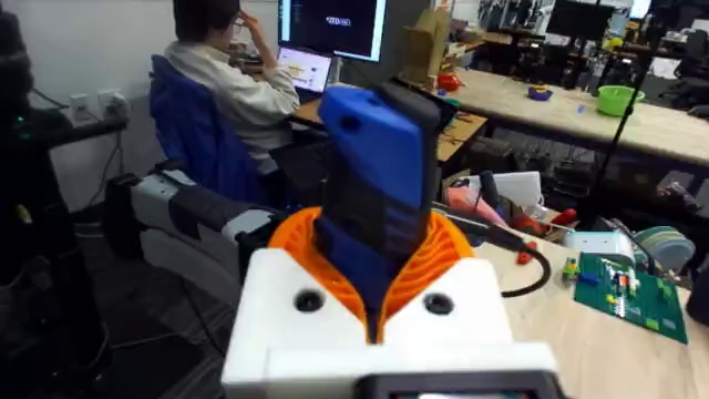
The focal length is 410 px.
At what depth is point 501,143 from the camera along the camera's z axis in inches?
121.67

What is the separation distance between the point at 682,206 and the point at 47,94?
3151 millimetres

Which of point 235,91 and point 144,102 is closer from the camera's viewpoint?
point 235,91

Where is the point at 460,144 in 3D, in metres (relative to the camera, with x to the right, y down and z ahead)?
(0.396, -0.192, 1.595)

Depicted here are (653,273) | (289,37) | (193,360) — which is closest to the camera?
(653,273)

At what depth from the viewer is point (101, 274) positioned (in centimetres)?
184.6

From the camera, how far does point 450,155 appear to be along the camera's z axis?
147.5 cm

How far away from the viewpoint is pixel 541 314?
2.071ft

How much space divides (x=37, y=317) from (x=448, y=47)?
2.668m

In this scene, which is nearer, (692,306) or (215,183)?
(692,306)

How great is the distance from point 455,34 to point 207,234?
15.684 ft

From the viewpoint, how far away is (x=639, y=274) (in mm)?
739

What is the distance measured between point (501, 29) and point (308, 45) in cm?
294.0

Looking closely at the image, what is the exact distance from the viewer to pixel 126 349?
59.31 inches

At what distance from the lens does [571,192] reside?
8.192 feet

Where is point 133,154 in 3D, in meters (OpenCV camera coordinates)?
(-1.257, -0.216, 2.252)

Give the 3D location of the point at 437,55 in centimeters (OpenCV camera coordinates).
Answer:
(46.0, -81.6, 240.4)

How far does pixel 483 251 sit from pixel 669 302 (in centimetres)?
31.0

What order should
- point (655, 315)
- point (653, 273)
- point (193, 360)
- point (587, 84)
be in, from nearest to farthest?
point (655, 315) < point (653, 273) < point (193, 360) < point (587, 84)

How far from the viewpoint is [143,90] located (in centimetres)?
217.2

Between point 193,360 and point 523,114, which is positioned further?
point 523,114

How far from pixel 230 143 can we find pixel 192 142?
137mm

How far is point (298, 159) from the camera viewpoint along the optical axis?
3.571ft
